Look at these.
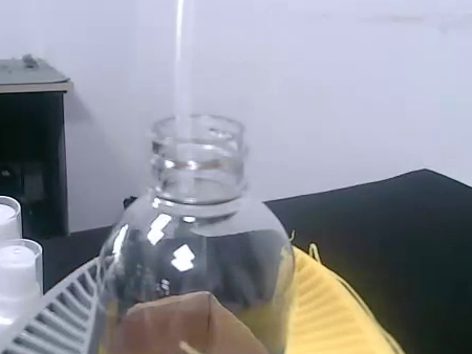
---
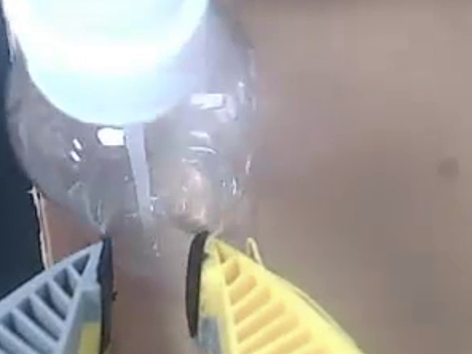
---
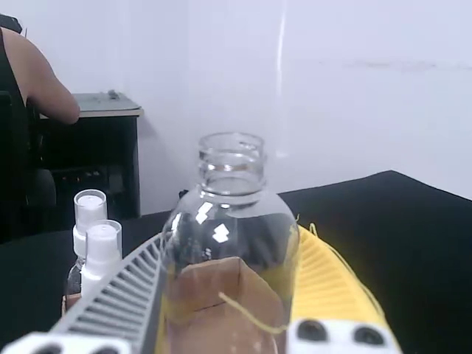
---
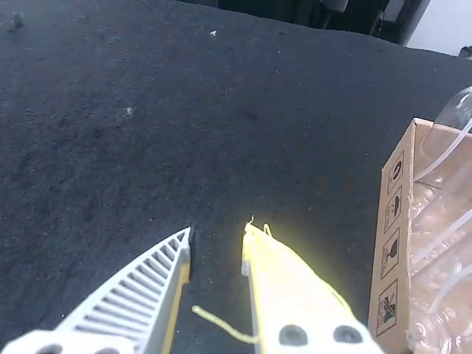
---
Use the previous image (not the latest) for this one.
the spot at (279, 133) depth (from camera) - 116.4 cm
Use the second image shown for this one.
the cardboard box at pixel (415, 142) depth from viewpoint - 20.8 cm
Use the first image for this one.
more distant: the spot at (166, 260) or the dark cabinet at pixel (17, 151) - the dark cabinet at pixel (17, 151)
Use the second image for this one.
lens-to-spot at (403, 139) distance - 20.8 cm
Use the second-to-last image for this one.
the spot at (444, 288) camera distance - 38.2 cm
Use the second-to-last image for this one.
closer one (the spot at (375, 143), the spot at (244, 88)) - the spot at (375, 143)
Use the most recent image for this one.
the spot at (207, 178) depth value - 23.8 cm
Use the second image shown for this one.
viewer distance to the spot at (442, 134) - 20.9 cm
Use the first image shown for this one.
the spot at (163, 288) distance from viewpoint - 9.8 cm
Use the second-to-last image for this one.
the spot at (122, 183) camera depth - 167.6 cm
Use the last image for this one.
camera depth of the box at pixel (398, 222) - 18.7 cm
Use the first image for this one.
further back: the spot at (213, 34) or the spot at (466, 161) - the spot at (213, 34)
